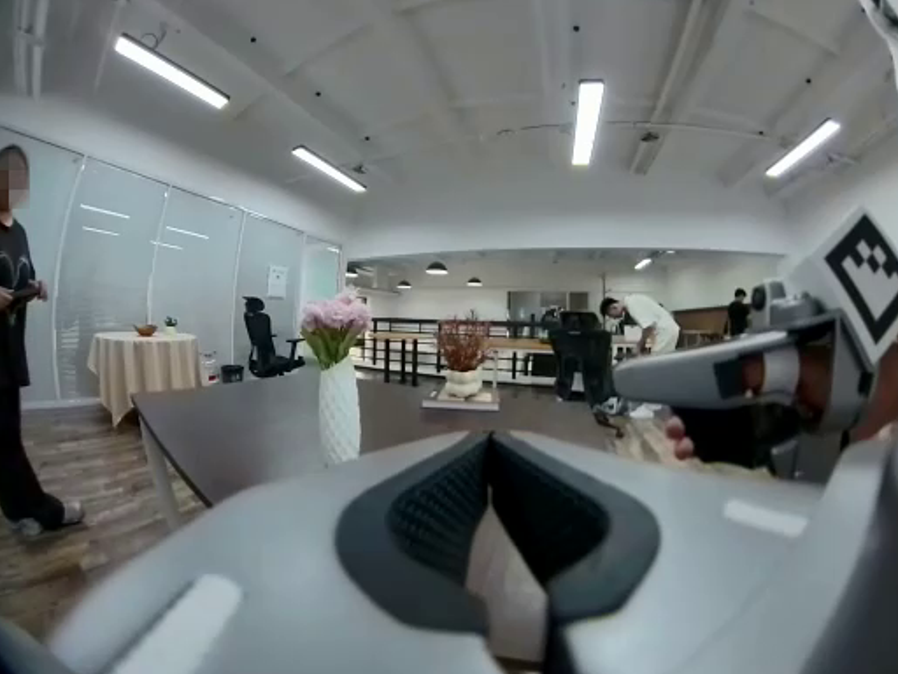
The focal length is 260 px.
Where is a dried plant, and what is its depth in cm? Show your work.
Pixel: (462, 339)
Edge pixels: (463, 320), (463, 371)
Apparent size = 371 − 320 = 51 px
Physical size ≈ 15.7 cm
Distance = focal length × physical size / apparent size = 260 × 15.7 / 51 = 80.0 cm
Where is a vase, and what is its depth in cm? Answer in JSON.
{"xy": [341, 429], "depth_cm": 38.2}
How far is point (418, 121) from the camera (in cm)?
322.1
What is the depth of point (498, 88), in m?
2.665
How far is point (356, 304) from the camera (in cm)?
41.3
